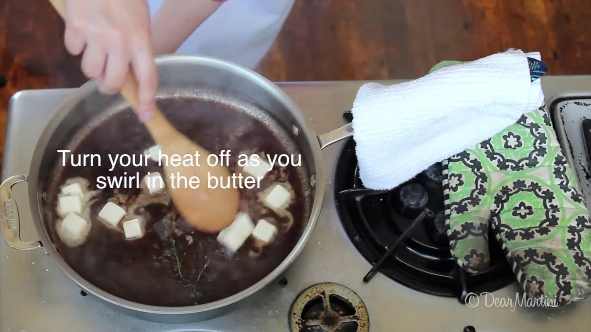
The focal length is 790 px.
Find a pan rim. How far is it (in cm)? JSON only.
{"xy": [177, 309], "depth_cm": 72.6}
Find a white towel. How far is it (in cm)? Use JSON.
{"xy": [438, 115], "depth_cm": 80.4}
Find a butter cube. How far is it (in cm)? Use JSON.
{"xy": [236, 232], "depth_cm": 83.1}
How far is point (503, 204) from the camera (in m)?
0.82
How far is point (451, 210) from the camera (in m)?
0.83
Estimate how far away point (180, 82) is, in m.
0.89
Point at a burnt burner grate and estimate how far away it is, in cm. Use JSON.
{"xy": [414, 243], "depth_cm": 84.5}
